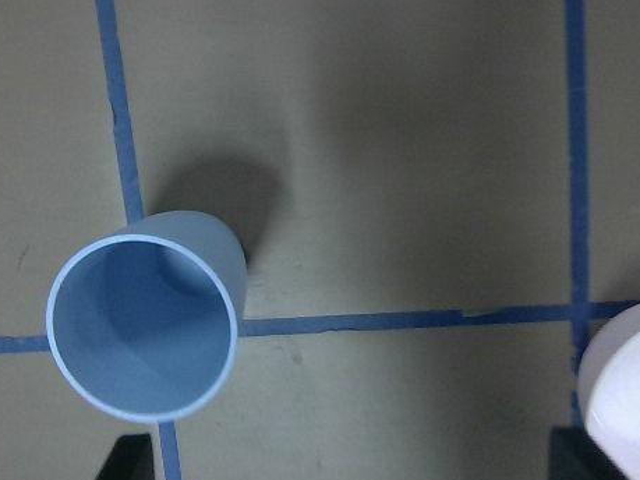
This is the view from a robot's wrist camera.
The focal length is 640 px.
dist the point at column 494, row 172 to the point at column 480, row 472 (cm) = 16
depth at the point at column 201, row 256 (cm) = 24
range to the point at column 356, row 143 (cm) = 30
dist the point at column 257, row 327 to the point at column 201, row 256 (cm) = 9
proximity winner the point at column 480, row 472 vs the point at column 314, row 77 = point at column 314, row 77
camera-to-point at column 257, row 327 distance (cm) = 33
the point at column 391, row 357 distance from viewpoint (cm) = 33
